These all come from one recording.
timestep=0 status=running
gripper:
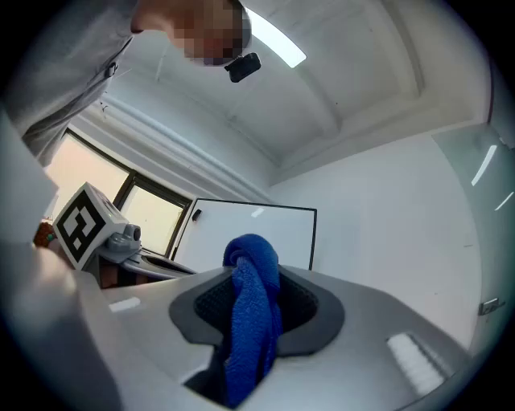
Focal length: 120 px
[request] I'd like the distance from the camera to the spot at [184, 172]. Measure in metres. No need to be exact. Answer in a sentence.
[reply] The spot at [184, 172] lies at roughly 1.5 m from the camera.
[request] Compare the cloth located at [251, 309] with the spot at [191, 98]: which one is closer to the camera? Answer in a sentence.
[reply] Of the cloth located at [251, 309] and the spot at [191, 98], the one in front from the camera's view is the cloth located at [251, 309].
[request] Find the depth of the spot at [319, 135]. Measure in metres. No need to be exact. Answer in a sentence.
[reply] From the viewpoint of this photo, the spot at [319, 135] is 1.9 m away.
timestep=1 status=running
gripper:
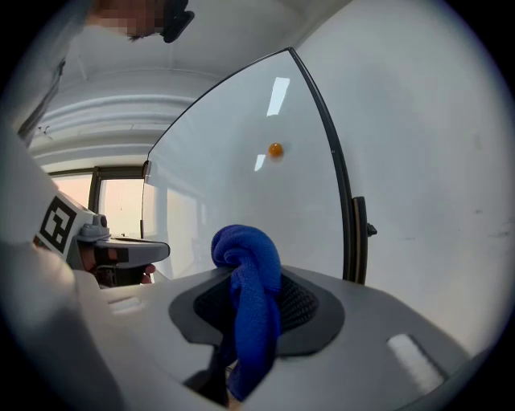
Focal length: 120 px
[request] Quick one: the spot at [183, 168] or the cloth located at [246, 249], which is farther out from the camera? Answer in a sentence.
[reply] Between the cloth located at [246, 249] and the spot at [183, 168], the one lying at greater depth is the spot at [183, 168].
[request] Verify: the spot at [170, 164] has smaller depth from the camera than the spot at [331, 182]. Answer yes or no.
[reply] No
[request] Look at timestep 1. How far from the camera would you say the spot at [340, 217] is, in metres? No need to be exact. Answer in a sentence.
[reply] Seen from the camera, the spot at [340, 217] lies at a depth of 0.2 m.
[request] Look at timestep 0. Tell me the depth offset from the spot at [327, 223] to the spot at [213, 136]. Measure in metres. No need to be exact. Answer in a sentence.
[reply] Compared with the spot at [327, 223], the spot at [213, 136] is farther from the lens by 0.6 m.
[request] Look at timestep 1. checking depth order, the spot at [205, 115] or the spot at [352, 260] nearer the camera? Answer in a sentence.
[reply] Looking at the spot at [205, 115] and the spot at [352, 260], what sits nearer the lens is the spot at [352, 260].
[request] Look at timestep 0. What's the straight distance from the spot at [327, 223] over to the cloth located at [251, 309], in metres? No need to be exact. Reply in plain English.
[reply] Straight-line distance, the spot at [327, 223] to the cloth located at [251, 309]: 1.3 m.
